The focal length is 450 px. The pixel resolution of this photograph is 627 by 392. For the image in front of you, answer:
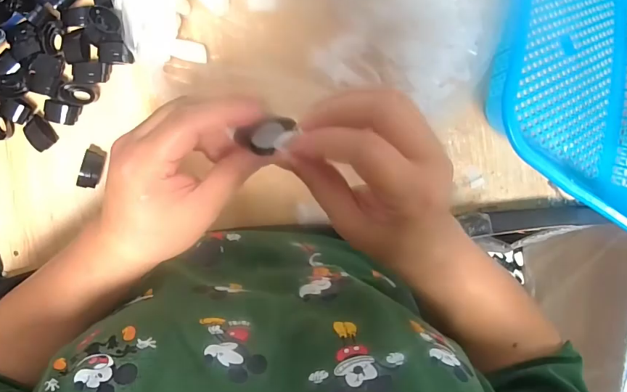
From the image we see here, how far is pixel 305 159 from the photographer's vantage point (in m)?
0.238

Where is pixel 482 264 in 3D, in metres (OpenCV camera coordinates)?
(0.119, 0.040, 0.293)

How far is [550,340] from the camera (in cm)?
31.4

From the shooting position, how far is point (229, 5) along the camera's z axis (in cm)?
38.2

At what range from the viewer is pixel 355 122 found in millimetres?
226

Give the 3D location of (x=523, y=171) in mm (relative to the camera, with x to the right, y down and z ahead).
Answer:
(243, -39, 472)

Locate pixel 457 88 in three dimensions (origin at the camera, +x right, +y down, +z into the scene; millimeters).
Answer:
(145, -108, 416)

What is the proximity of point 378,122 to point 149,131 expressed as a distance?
119 millimetres

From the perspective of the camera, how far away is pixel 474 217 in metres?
0.433

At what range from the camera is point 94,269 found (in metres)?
0.252

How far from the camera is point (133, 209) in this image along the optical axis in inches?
9.18

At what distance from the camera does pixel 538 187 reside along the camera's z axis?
1.565 feet

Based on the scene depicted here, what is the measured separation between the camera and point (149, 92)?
14.51 inches
